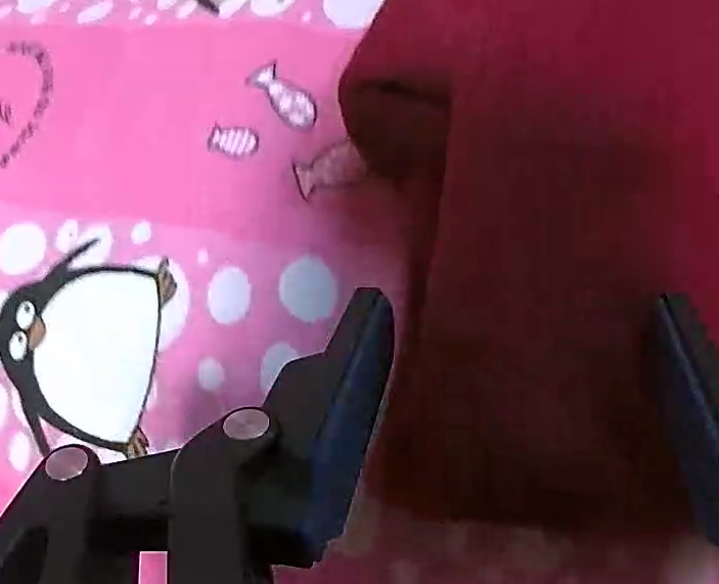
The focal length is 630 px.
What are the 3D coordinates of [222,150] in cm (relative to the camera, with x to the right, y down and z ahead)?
(-3.6, -3.4, 15.6)

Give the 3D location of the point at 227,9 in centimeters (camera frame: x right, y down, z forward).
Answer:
(-4.5, -8.5, 18.1)

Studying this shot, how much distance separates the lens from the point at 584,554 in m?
0.118

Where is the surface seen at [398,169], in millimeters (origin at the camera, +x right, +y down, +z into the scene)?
(9, -30, 152)

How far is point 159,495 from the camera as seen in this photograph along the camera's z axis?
82mm

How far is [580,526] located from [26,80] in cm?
20.2

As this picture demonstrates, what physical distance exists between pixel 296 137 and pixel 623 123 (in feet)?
0.266

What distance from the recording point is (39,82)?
180 millimetres

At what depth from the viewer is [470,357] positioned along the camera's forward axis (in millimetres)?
116

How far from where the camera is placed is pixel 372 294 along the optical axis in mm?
116

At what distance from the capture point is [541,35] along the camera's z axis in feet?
0.440

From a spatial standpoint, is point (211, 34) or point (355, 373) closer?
point (355, 373)

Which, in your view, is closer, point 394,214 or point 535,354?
point 535,354

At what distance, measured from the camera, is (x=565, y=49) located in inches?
5.22

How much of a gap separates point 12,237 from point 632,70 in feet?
0.543

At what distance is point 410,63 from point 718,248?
0.267 ft

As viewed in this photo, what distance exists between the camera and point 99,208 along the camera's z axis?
0.153m

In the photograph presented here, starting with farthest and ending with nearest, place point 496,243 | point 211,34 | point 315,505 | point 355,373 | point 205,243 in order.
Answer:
point 211,34 → point 205,243 → point 496,243 → point 355,373 → point 315,505

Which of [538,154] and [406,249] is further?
[406,249]

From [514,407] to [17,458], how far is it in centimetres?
11.1

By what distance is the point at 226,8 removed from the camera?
181mm

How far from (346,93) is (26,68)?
12.1 centimetres

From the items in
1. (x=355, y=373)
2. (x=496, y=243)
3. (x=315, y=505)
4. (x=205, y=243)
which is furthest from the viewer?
(x=205, y=243)
